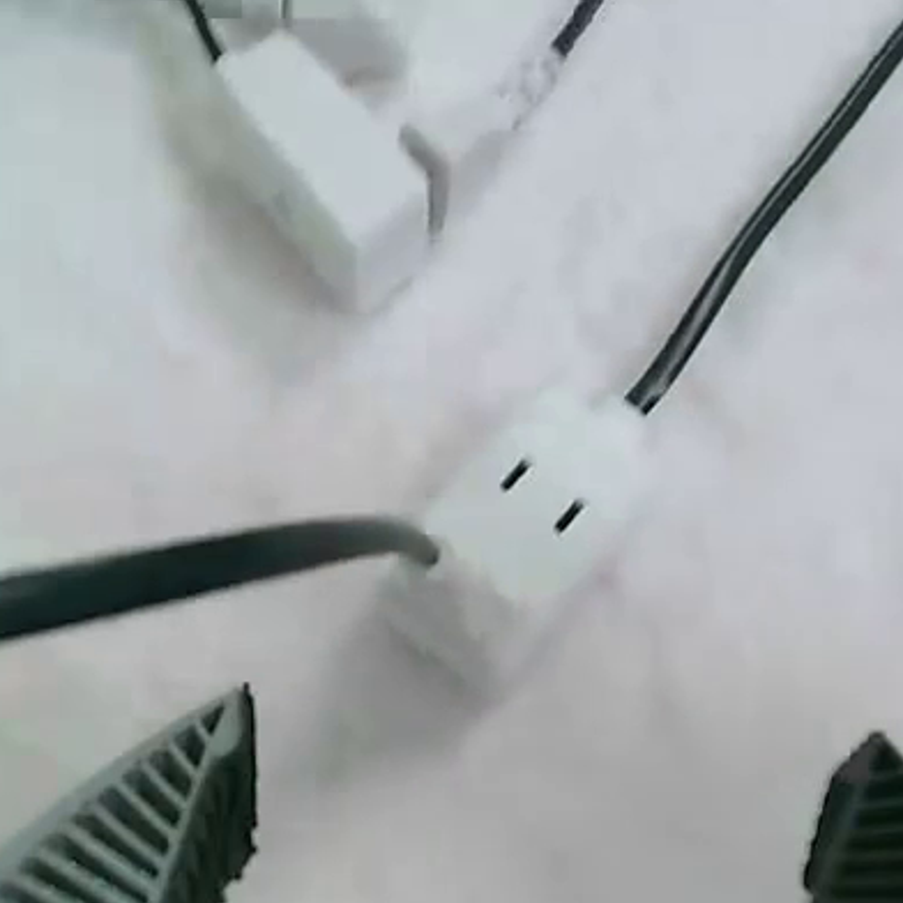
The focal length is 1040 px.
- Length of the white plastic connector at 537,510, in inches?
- around 2.3 in
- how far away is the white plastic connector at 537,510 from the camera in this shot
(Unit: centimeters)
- Somewhere near 18.0 cm.
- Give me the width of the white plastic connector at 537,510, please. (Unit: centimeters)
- Probably around 2.9 cm.
